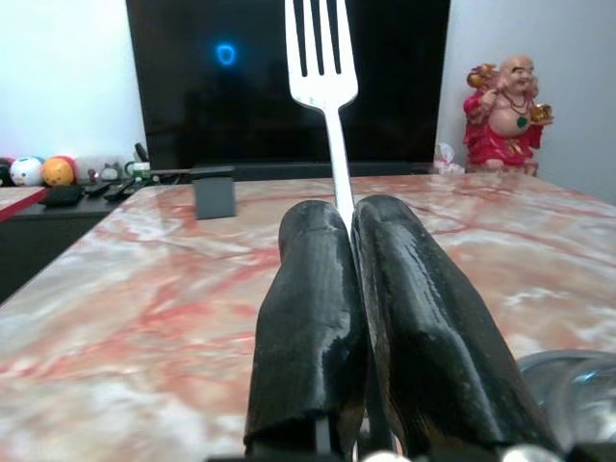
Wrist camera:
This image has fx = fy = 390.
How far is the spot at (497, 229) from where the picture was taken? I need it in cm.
Estimated at 56.6 cm.
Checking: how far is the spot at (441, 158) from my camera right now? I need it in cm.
It's roughly 149.2 cm from the lens.
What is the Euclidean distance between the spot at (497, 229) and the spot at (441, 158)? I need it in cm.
Somewhere around 99.0 cm.
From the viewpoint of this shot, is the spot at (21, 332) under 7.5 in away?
No
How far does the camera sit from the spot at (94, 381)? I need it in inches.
It's roughly 11.5 in from the lens.
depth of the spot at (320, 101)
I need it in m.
0.125 m, roughly.
